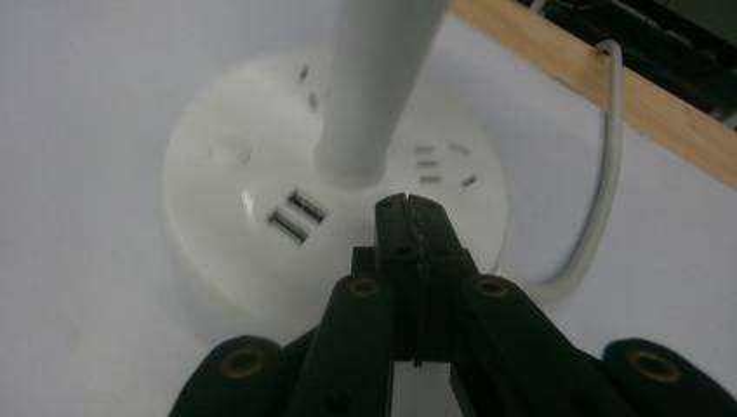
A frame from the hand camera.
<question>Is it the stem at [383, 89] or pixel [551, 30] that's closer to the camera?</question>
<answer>the stem at [383, 89]</answer>
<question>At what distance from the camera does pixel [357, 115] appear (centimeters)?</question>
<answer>approximately 9.8cm</answer>
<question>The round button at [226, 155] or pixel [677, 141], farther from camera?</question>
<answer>pixel [677, 141]</answer>
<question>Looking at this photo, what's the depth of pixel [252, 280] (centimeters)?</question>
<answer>approximately 10.1cm</answer>
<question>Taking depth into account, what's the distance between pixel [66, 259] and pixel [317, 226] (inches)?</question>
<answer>approximately 3.3in</answer>
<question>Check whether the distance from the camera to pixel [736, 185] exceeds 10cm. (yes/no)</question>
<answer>yes</answer>
